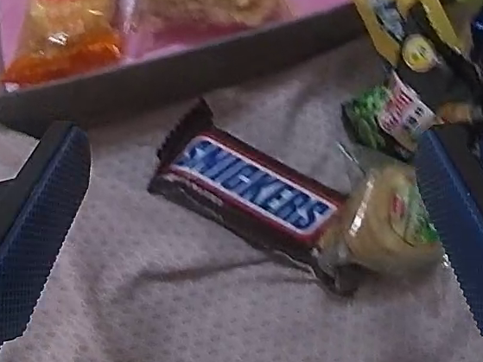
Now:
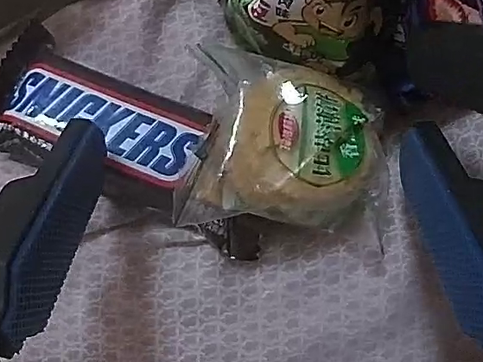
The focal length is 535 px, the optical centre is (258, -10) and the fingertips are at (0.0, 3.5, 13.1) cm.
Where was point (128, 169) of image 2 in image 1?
[272, 222]
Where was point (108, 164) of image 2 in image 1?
[257, 215]
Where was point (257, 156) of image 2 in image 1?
[377, 223]
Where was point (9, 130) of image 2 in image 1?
[180, 181]
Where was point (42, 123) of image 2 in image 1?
[209, 179]
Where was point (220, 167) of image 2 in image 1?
[350, 228]
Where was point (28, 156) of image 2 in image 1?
[190, 202]
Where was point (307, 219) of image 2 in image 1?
[395, 270]
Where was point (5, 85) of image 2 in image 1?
[178, 146]
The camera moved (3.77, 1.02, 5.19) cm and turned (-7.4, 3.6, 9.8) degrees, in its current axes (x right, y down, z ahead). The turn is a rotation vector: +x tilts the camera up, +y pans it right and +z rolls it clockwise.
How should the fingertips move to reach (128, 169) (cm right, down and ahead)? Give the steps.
In image 1: (272, 222)
Lens distortion: too large to triangulate
Estimated depth ≈ 12.5 cm
Right of the camera ≈ -3.2 cm
Down from the camera ≈ 4.5 cm
Offset = (right, down, depth) − fingertips = (-3.2, 4.5, 12.5) − (0.0, 3.5, 13.1) = (-3.2, 1.0, -0.6) cm
Between the fingers? maybe
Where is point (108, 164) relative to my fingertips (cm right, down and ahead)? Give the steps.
In image 1: (257, 215)
Lens distortion: too large to triangulate
Estimated depth ≈ 12.5 cm
Right of the camera ≈ -3.7 cm
Down from the camera ≈ 4.4 cm
Offset = (right, down, depth) − fingertips = (-3.7, 4.4, 12.5) − (0.0, 3.5, 13.1) = (-3.7, 0.9, -0.6) cm
Between the fingers? maybe
